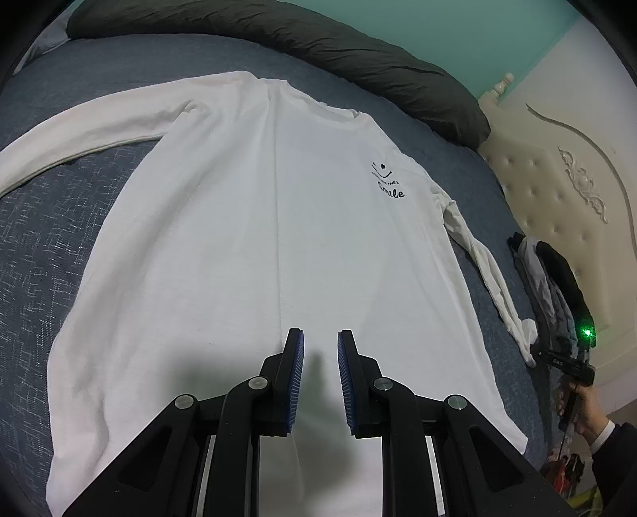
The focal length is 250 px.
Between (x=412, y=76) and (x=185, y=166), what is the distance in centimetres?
76.8

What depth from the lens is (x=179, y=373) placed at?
12.7 cm

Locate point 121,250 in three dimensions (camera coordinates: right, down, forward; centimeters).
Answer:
(-13.9, -1.8, 13.6)

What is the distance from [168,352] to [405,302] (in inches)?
8.53

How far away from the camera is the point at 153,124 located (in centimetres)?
18.7

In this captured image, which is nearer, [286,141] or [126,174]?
[126,174]

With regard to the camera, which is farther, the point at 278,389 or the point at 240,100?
the point at 240,100

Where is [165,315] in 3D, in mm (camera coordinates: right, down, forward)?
(-98, 26, 138)

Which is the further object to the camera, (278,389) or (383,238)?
(383,238)

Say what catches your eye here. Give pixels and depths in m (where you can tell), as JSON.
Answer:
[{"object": "white long-sleeved shirt", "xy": [255, 246], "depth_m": 0.191}, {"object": "blue bed", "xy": [47, 238]}]

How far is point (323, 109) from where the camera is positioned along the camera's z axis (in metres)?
0.364

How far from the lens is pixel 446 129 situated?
679mm

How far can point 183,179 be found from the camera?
0.184m

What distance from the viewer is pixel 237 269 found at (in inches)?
6.93

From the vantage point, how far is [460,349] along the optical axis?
0.821 feet

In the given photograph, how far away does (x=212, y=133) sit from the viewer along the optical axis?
0.732 ft

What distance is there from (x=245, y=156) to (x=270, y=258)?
124mm

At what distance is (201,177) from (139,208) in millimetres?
65
